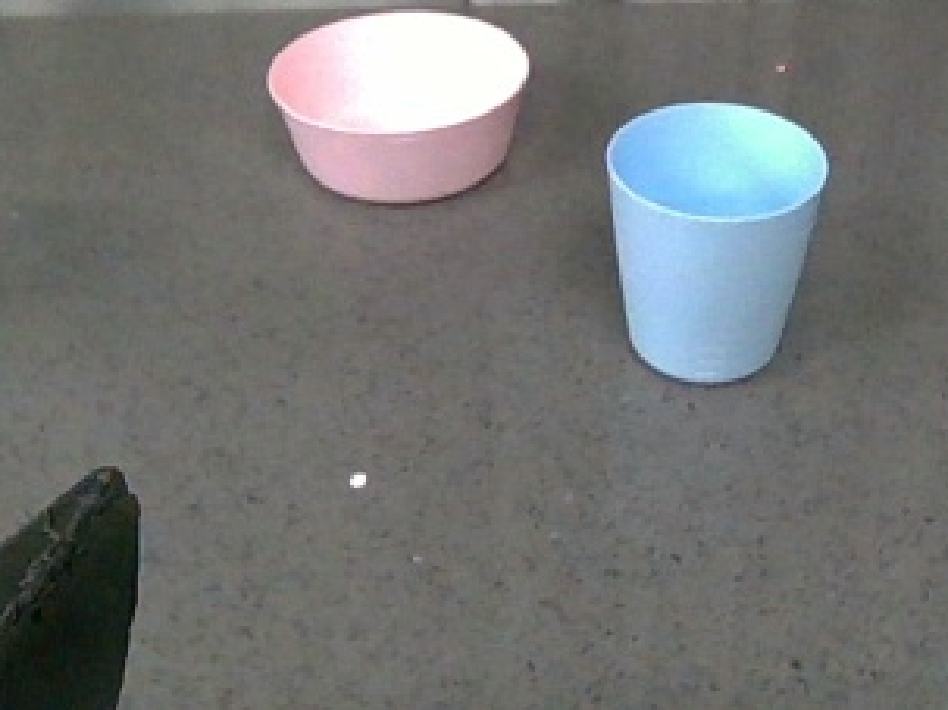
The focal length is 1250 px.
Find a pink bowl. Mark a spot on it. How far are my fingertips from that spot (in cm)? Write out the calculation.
Where the fingertips would meet: pixel (643, 498), depth ≈ 10.0 cm
Pink bowl: pixel (395, 101), depth ≈ 63.0 cm
Forward = object depth − fingertip depth = 63.0 − 10.0 = 53.0 cm
Right of the fingertips ≈ -8.3 cm
Down from the fingertips ≈ -8.1 cm
Total distance = √(forward² + right² + down²) = √(53.0² + (-8.3)² + (-8.1)²) = 54.3 cm
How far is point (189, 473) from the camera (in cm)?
42.2
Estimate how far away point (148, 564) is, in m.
0.390
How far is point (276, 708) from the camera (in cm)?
34.7
